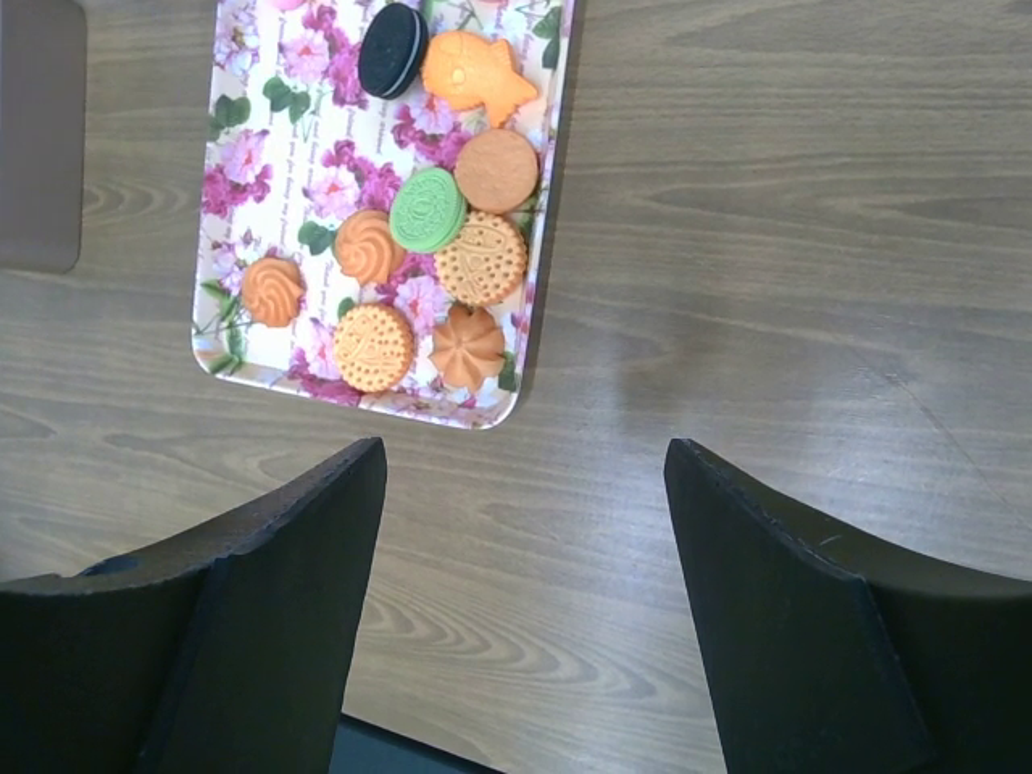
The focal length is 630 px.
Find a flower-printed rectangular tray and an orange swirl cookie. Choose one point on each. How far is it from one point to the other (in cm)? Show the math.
Flower-printed rectangular tray: pixel (307, 152), depth ≈ 35.8 cm
Orange swirl cookie: pixel (371, 257), depth ≈ 33.3 cm
Difference across the image ≈ 7.8 cm
Depth difference = 35.8 - 33.3 = 2.5 cm
Distance = sqrt(difference across the image^2 + depth difference^2) = sqrt(7.8^2 + 2.5^2) = 8.2 cm
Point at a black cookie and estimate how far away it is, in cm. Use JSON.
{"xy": [395, 41], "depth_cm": 31.3}
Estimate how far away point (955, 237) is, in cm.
26.0
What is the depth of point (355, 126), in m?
0.346
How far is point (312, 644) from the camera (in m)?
0.105
